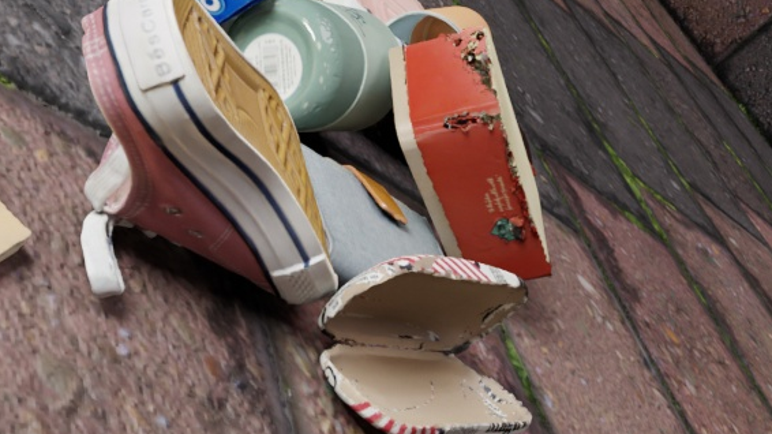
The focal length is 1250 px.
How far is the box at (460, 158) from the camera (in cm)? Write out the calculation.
Opposite edges: (436, 8), (520, 277)
Actual size ~ 17.8 cm
Apparent size = sqrt((520 - 436)**2 + (277 - 8)**2) = 282 px
Distance from the camera = focal length * actual size / apparent size = 1250 * 17.8 / 282 = 78.9 cm
